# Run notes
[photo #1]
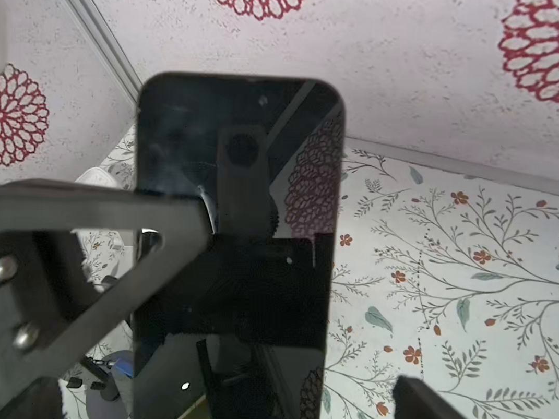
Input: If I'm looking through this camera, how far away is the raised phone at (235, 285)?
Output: It's 129 mm away.
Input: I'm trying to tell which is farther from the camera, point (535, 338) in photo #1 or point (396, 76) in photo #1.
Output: My answer is point (396, 76) in photo #1.
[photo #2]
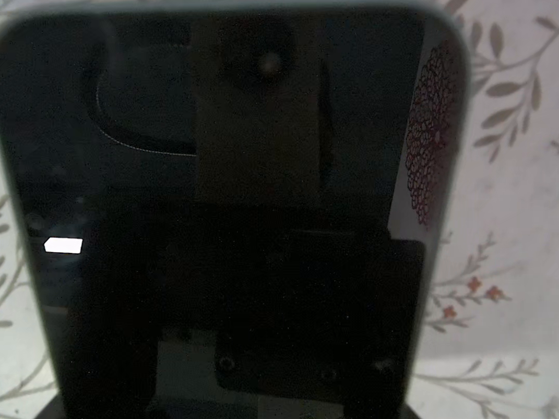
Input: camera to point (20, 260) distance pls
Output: It's roughly 90 mm from the lens.
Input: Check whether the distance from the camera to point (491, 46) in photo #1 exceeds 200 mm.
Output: Yes
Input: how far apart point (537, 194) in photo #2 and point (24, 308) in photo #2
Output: About 149 mm apart.
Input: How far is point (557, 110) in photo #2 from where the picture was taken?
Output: It's 103 mm away.
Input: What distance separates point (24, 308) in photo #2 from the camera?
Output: It's roughly 93 mm from the lens.
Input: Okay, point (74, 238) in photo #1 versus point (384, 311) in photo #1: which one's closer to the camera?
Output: Closer: point (74, 238) in photo #1
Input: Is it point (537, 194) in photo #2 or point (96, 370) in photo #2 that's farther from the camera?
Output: I'd go with point (537, 194) in photo #2.
